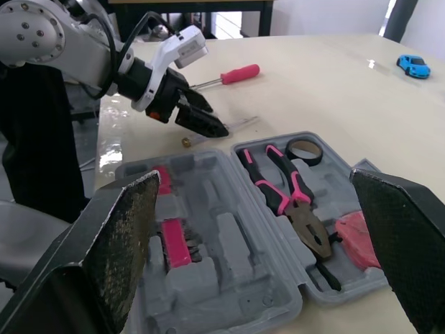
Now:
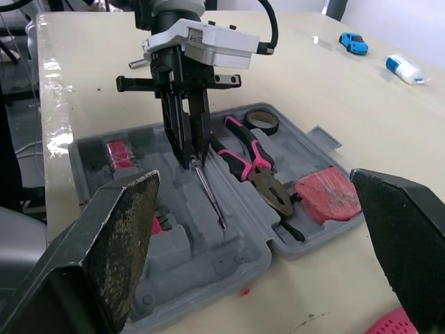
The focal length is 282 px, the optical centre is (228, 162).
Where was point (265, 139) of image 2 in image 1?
[306, 170]
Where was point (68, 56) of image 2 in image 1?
hidden
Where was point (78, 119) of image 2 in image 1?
[128, 144]
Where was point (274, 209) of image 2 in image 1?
[310, 250]
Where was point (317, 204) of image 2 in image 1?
[359, 247]
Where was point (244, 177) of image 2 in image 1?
[280, 211]
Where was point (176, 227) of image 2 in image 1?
[205, 260]
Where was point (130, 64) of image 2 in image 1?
hidden
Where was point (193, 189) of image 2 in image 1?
[226, 221]
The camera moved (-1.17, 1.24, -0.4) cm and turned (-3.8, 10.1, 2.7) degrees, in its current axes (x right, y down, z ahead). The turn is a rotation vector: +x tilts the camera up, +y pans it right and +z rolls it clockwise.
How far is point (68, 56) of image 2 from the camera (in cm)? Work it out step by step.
In image 1: hidden, so can't triangulate
Depth ≈ 46.6 cm
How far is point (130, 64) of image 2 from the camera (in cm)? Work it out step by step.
In image 1: hidden, so can't triangulate
Depth ≈ 45.0 cm
